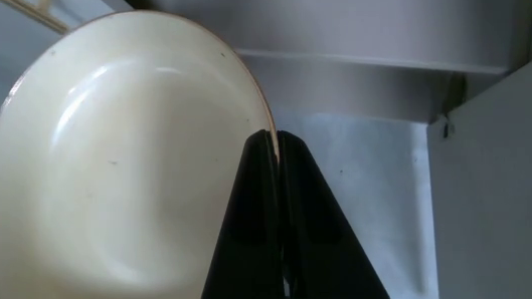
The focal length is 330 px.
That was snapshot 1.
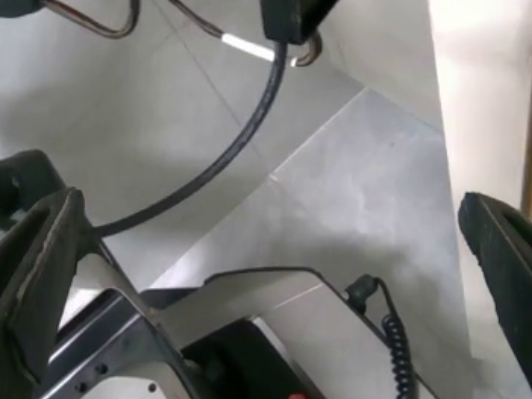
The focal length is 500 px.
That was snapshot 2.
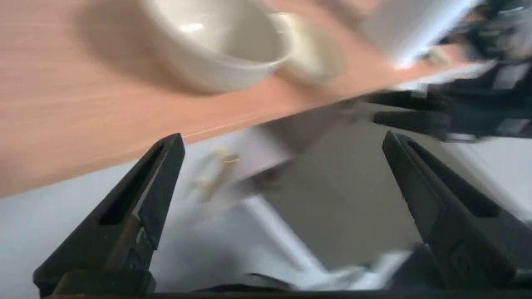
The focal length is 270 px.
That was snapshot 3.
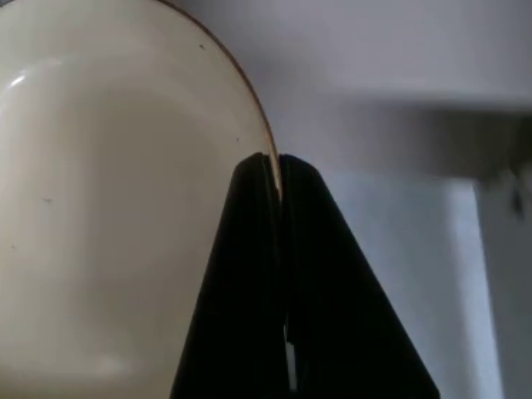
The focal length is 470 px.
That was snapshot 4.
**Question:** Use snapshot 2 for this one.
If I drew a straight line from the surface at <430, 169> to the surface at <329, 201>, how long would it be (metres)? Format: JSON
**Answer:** {"estimate_m": 0.182}

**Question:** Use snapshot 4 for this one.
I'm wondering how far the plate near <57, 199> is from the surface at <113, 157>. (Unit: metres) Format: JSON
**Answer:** {"estimate_m": 0.029}

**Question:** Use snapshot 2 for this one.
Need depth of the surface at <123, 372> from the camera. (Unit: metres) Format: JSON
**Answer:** {"estimate_m": 0.424}

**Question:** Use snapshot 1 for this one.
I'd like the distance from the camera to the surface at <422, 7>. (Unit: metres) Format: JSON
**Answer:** {"estimate_m": 0.370}

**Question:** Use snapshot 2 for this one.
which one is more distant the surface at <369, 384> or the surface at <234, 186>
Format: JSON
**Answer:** {"estimate": "surface at <234, 186>"}

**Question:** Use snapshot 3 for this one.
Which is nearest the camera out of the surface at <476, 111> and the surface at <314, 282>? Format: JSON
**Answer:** {"estimate": "surface at <476, 111>"}

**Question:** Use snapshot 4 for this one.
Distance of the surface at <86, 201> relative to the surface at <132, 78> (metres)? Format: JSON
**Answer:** {"estimate_m": 0.051}

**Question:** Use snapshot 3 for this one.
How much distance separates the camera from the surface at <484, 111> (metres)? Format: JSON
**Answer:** {"estimate_m": 0.330}

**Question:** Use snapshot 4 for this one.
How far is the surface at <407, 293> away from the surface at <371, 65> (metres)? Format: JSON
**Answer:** {"estimate_m": 0.450}

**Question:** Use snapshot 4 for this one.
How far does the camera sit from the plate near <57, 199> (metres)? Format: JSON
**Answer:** {"estimate_m": 0.178}

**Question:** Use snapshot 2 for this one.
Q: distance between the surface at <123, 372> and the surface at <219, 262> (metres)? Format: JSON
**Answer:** {"estimate_m": 0.541}

